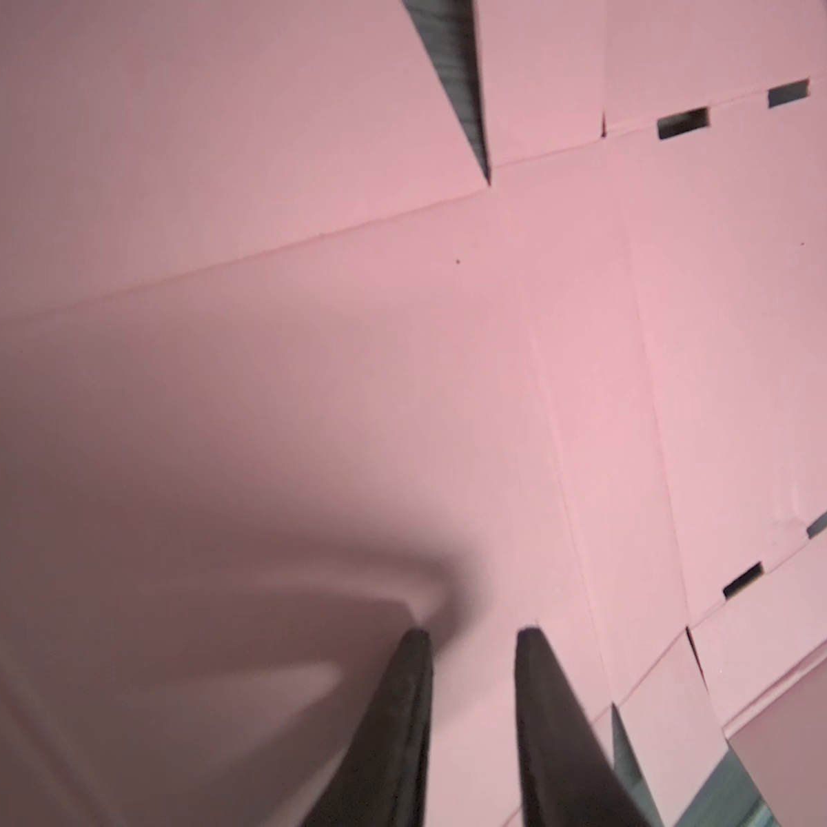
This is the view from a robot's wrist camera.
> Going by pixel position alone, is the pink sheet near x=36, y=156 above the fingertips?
Yes.
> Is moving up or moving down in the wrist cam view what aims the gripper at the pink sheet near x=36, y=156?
Up.
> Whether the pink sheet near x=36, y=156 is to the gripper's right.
No.
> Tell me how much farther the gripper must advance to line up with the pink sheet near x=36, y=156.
0.6 centimeters.
